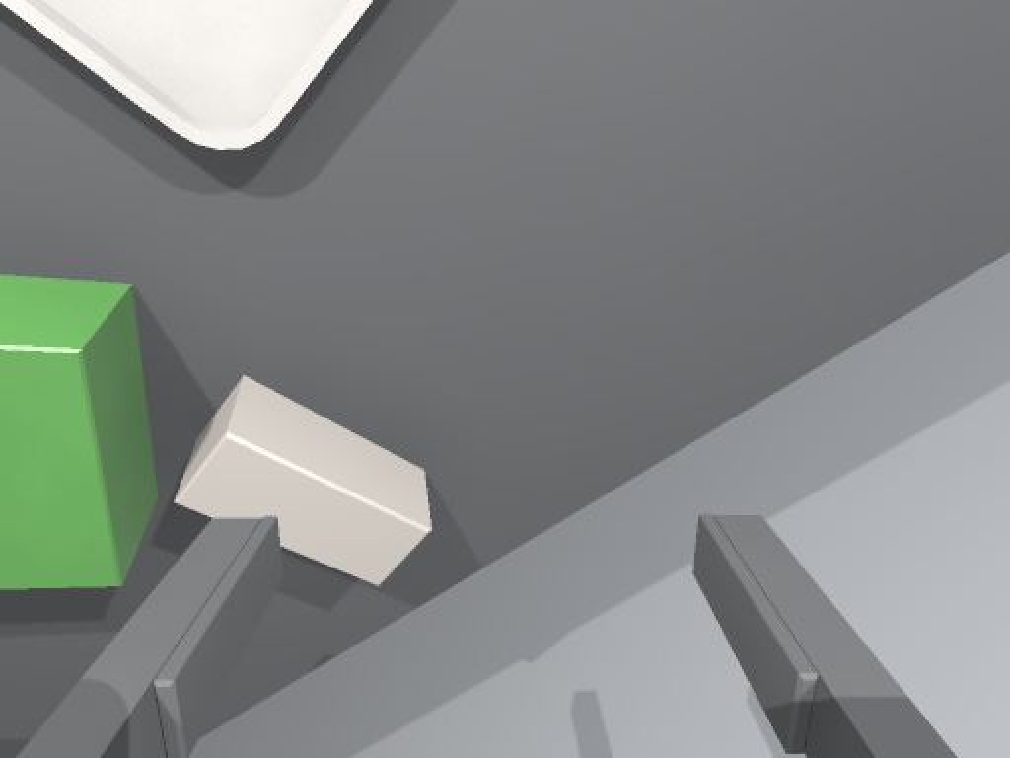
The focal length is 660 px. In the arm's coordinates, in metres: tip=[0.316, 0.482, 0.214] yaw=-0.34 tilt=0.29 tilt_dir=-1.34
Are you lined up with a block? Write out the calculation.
Block: pixel (308, 482)
Where the gripper would land: (429, 277)
Offset right in the picture ≈ -0.044 m
Offset up in the picture ≈ -0.053 m
Picture right, in the arm's axes = (cos(yaw), sin(yaw)) = (cos(-0.34), sin(-0.34)) = (0.943, -0.333)
Picture up, in the arm's axes = (-sin(yaw), cos(yaw)) = (0.333, 0.943)
Move = offset right × picture right + offset up × picture up = -0.044 × (0.943, -0.333) + (-0.053) × (0.333, 0.943) = (-0.059, -0.035) m
Target = tip + move = (0.316, 0.482) + (-0.059, -0.035) = (0.257, 0.447) m
Distance to move = √((-0.059)² + (-0.035)²) = 0.069 m
Lined up (within 0.02 m)? 0.069 ≥ 0.02, so no
